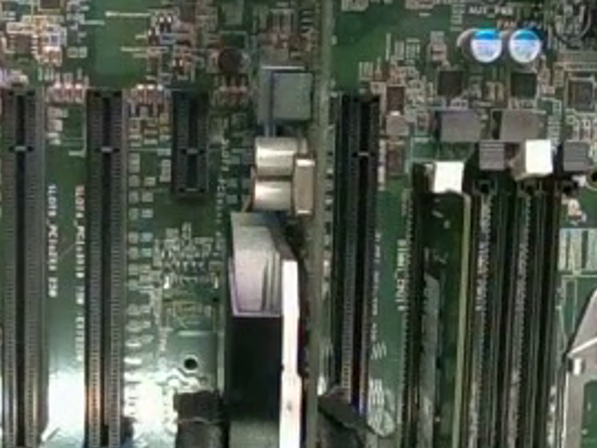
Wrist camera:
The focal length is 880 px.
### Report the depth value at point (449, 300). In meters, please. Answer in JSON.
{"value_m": 0.228}

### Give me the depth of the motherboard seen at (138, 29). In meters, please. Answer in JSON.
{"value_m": 0.209}

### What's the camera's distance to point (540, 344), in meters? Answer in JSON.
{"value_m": 0.233}

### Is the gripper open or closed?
Can't tell from this view

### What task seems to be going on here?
Someone or something seems to be working on or inspecting the inside of a computer.

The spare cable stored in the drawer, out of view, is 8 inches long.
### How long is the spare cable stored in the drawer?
8 inches

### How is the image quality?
The image is somewhat blurry and low in resolution, with a bright glare near the lower left.

